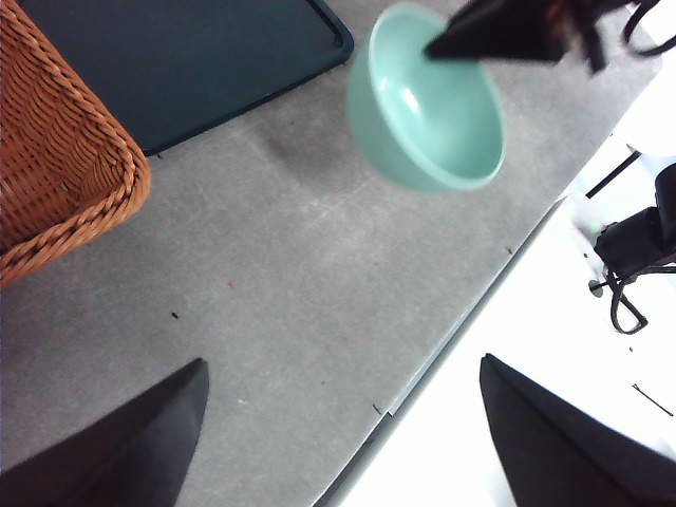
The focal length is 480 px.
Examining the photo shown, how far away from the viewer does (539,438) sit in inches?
3.55

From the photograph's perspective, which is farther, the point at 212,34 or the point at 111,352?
the point at 212,34

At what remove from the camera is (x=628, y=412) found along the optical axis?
45.9 centimetres

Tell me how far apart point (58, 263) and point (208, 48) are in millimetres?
219

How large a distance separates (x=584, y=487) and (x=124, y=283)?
0.30 metres

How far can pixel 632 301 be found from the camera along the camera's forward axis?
524 millimetres

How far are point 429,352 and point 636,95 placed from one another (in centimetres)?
57.4

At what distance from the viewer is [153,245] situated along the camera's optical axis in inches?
13.02

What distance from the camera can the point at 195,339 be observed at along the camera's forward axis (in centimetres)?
31.9

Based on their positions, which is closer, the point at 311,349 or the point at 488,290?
the point at 311,349

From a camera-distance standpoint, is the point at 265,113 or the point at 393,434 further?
the point at 265,113

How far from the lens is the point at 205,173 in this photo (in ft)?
1.21

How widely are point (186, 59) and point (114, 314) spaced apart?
218 millimetres

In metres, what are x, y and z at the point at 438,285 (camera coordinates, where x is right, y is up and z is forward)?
(0.082, -0.028, 0.422)

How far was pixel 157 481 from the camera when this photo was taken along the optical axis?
3.78 inches

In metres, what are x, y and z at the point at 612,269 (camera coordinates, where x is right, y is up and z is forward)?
(0.287, -0.017, 0.521)

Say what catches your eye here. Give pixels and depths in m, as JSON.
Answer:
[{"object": "tray", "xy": [181, 63], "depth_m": 0.391}, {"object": "basket", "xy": [53, 158], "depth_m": 0.306}]

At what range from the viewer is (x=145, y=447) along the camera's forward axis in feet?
0.30
